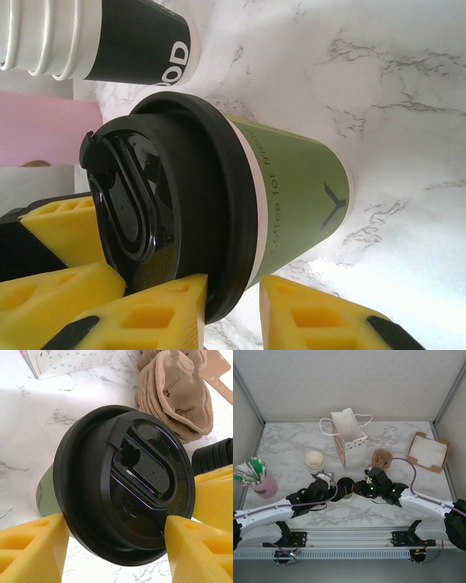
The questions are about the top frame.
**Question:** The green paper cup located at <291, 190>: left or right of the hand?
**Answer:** Right

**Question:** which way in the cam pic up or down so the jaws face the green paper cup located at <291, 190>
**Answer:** Up

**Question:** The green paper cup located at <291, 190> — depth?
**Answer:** 10.6 centimeters

